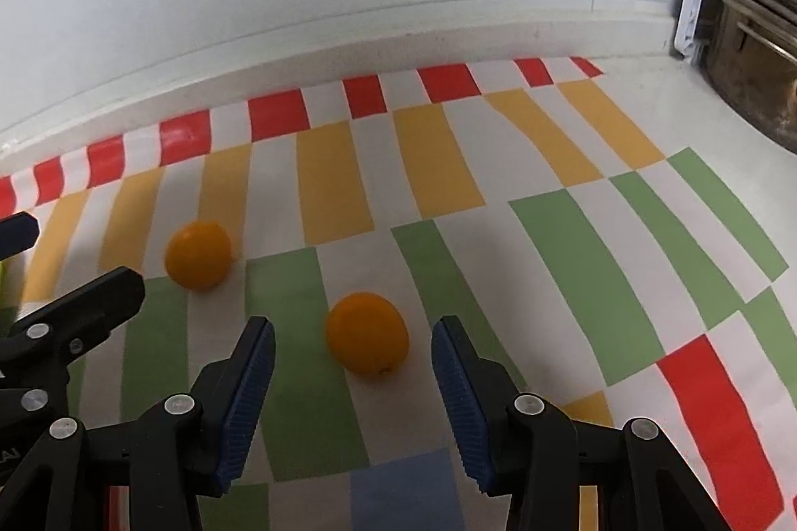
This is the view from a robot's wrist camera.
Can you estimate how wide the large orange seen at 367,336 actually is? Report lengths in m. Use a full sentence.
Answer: The large orange seen at 367,336 has a width of 0.032 meters.
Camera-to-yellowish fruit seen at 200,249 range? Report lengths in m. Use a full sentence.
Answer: The scene depth at the yellowish fruit seen at 200,249 is 0.187 meters.
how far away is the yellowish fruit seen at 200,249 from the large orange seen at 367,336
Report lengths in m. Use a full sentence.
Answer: The large orange seen at 367,336 and the yellowish fruit seen at 200,249 sit about 0.092 meters from each other.
